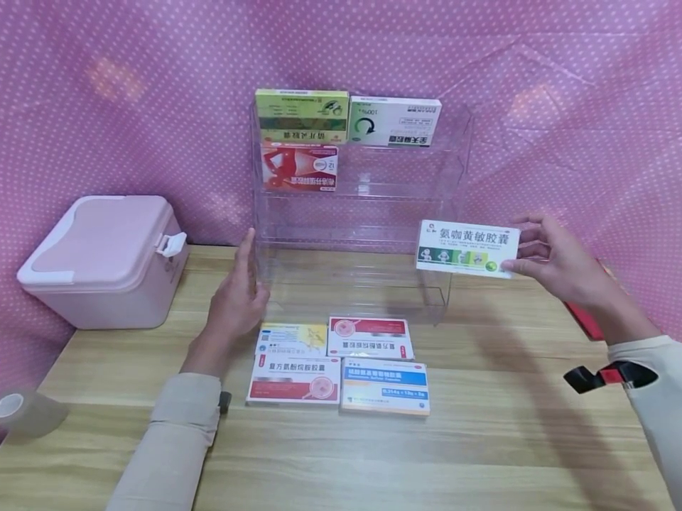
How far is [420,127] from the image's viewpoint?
496mm

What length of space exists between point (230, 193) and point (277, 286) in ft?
0.683

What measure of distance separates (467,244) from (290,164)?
0.281 m

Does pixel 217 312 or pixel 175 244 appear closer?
pixel 217 312

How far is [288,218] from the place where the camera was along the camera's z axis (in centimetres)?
68.5

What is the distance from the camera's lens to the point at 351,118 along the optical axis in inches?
19.05

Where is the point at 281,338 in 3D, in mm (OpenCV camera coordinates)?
(-97, 149, 552)

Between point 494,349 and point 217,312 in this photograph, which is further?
point 494,349

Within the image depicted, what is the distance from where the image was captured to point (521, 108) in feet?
1.673

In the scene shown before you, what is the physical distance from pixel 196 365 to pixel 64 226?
340 millimetres

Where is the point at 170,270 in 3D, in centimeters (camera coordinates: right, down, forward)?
(-30.3, 3.0, 60.1)

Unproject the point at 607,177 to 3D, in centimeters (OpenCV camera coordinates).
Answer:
(45.2, -14.6, 58.4)

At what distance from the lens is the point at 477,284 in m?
0.662

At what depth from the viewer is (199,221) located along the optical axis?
2.238 ft

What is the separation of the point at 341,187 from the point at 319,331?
0.963ft

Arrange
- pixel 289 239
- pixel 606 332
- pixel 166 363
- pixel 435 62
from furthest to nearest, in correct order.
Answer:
pixel 289 239 > pixel 166 363 > pixel 435 62 > pixel 606 332

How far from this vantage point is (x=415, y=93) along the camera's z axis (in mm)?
490

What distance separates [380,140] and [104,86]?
39.5 centimetres

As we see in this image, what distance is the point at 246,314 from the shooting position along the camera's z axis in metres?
0.470

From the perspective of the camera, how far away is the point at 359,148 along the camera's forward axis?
566mm

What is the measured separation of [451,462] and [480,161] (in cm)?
50.3

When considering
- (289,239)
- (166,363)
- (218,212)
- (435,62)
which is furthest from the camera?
(289,239)

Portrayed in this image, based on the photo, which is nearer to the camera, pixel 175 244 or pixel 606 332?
pixel 606 332
